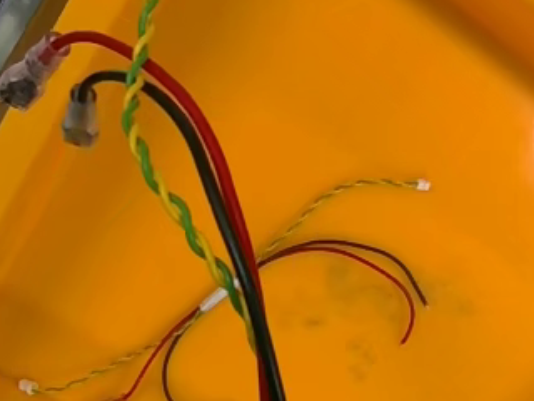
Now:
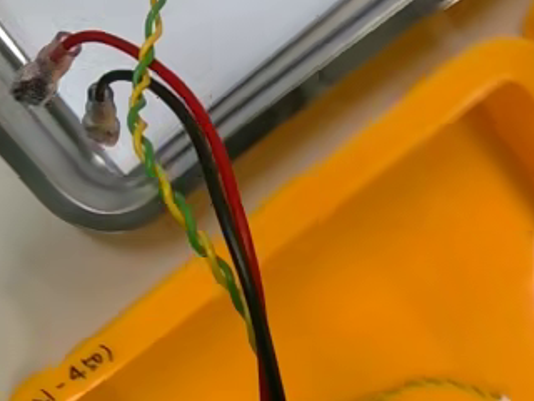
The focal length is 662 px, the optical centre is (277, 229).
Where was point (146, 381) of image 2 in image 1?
[58, 281]
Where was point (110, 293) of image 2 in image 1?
out of view
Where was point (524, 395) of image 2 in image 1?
[442, 172]
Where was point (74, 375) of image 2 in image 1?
out of view
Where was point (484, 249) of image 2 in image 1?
[343, 28]
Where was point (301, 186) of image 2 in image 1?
out of view
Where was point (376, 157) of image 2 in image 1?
out of view
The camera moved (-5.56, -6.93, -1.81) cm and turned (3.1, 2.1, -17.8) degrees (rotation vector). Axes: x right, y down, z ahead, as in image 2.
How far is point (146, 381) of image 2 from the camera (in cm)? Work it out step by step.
In image 1: (58, 281)
Lens distortion: small
Without the rotation = (58, 281) rotated by (-3.1, -2.1, 17.8) degrees = (19, 243)
Parallax in y = 243 - 381 = -138 px
Pixels from centre = 243 - 229 = 14 px
Depth = (focal length × move down - pixels from centre × move ahead) / parallax = (662 × (-6.93) - 14 × (-1.81)) / (-138) = (-4587.66 - (-25.34)) / (-138) = -4562.32 / (-138) = 33.1 cm
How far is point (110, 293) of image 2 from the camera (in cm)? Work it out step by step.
In image 1: out of view, so can't triangulate
Depth by eye ≈ 31.9 cm
